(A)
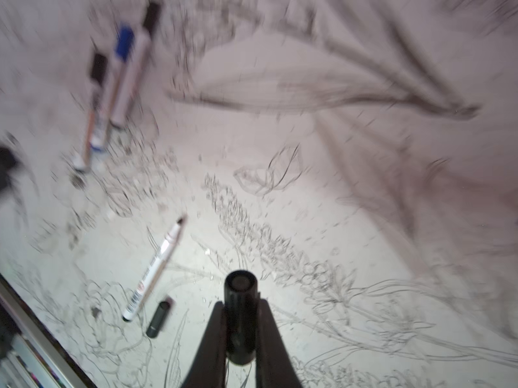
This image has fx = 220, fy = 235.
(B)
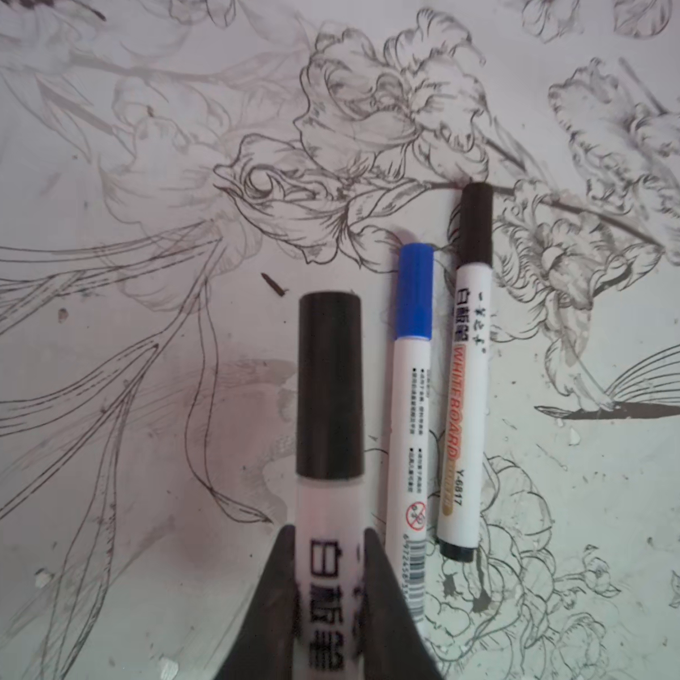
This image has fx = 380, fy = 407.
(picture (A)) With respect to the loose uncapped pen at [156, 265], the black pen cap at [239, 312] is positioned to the right in the frame.
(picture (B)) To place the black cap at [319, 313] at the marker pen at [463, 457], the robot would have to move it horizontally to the right in the image.
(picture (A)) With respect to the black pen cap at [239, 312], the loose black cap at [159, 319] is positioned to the left in the frame.
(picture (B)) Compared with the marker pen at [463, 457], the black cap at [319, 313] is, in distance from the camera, closer.
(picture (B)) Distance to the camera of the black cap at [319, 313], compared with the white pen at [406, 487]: closer.
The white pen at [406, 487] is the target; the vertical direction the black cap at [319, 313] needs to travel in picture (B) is down.
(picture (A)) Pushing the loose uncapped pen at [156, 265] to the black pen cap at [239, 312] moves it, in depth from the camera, closer
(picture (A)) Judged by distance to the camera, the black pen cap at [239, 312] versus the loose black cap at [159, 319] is closer.
